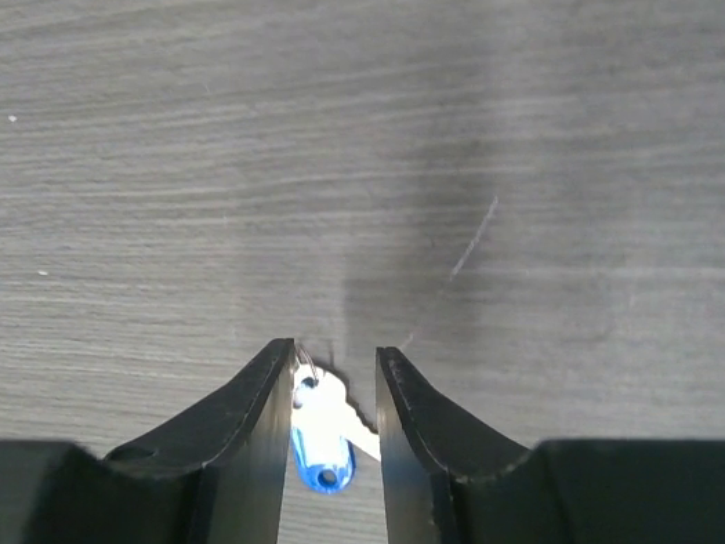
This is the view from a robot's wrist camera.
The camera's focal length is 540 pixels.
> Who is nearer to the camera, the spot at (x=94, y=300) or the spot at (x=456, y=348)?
the spot at (x=456, y=348)
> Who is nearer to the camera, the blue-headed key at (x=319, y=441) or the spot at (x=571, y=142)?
the spot at (x=571, y=142)
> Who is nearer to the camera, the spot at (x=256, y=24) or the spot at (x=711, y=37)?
the spot at (x=711, y=37)
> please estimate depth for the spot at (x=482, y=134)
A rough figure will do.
approximately 0.17 meters
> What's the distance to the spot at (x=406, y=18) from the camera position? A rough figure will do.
approximately 0.17 meters
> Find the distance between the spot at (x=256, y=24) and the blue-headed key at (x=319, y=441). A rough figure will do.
approximately 0.15 meters
